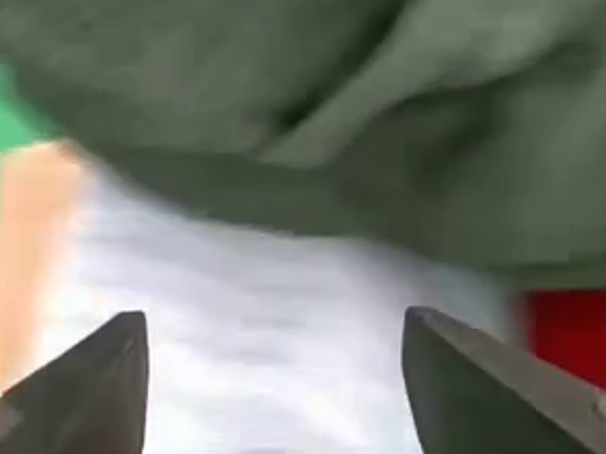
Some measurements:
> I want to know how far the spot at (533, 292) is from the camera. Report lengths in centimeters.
37
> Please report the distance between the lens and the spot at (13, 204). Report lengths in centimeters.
32
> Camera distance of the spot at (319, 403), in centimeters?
30
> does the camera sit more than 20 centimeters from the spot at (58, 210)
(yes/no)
yes
